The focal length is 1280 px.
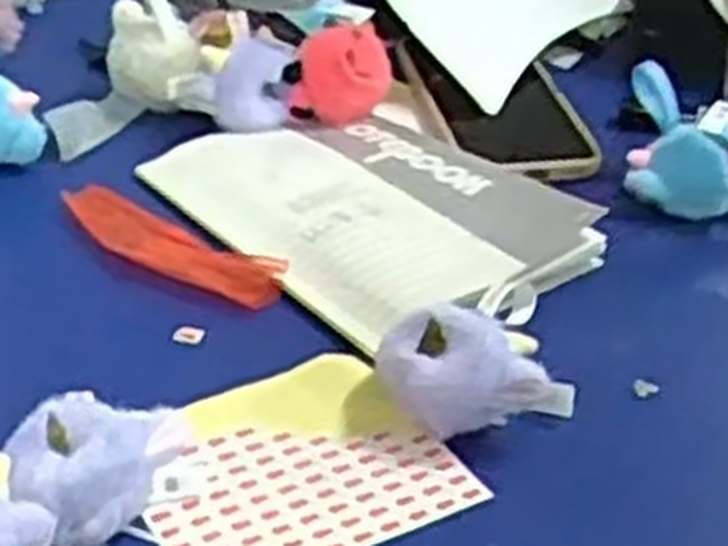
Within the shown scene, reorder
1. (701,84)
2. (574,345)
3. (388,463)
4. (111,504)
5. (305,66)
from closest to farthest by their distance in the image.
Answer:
(111,504), (388,463), (574,345), (305,66), (701,84)

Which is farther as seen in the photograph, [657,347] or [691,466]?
[657,347]

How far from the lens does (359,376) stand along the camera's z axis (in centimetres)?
53.7

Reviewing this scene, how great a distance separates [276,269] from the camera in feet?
1.929

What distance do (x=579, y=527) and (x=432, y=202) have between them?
206mm

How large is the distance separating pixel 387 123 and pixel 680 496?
30.1 cm

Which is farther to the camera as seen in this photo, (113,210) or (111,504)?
(113,210)

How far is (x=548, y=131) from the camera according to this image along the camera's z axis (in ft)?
2.298

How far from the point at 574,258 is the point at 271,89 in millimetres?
197

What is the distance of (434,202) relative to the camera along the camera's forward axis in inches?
24.96

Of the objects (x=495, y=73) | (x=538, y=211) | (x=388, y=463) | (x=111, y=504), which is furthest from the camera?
(x=495, y=73)

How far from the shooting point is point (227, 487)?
0.483 m

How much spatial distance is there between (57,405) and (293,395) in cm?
10.9

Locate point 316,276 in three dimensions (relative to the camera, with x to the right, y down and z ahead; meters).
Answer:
(-0.022, 0.002, 0.583)

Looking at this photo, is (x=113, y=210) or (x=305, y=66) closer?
(x=113, y=210)

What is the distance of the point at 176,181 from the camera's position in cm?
65.5

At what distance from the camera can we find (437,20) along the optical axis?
0.824 metres

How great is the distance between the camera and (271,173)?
65.4cm

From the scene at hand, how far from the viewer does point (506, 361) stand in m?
0.498

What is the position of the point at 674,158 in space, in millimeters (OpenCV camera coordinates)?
(153, -56, 651)

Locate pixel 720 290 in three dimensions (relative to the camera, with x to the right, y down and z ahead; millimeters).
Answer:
(168, 9, 616)

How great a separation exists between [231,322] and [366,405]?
83mm

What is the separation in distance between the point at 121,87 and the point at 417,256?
228 millimetres
